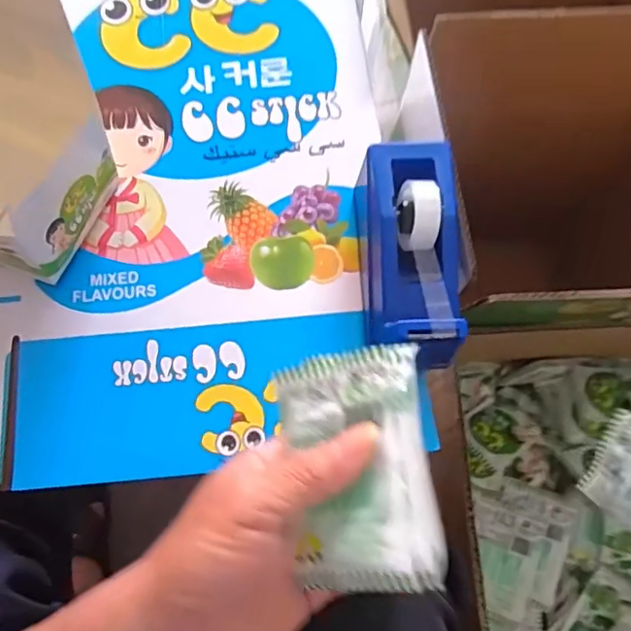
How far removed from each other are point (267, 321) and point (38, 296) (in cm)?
17.8

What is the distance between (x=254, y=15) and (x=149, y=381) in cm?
34.9

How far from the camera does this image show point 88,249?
1.454ft

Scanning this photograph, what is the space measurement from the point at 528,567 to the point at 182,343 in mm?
402

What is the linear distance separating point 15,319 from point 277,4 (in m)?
0.366

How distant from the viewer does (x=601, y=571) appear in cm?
58.1

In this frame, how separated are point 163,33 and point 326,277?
0.279 meters

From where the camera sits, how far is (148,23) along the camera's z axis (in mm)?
519

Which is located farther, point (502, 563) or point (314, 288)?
point (502, 563)

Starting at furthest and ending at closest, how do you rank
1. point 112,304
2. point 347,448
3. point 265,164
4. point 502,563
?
point 502,563 > point 265,164 > point 112,304 > point 347,448

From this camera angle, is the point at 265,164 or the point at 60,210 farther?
the point at 265,164

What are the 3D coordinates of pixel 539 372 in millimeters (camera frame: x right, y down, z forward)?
(239, 61, 665)

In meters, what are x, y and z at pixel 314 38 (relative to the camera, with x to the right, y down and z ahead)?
(-0.004, -0.249, 0.522)

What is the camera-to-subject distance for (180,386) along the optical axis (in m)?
0.418

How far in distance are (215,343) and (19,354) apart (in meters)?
0.147

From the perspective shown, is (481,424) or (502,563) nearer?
(502,563)

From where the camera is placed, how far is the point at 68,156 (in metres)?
0.382

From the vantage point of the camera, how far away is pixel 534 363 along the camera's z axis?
0.667m

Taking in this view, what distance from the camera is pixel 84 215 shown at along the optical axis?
0.424m

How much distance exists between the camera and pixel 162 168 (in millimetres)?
476

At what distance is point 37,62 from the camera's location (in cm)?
35.7

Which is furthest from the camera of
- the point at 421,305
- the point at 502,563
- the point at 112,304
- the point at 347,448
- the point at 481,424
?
the point at 481,424

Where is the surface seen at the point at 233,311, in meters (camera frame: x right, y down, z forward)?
(-0.065, -0.004, 0.442)
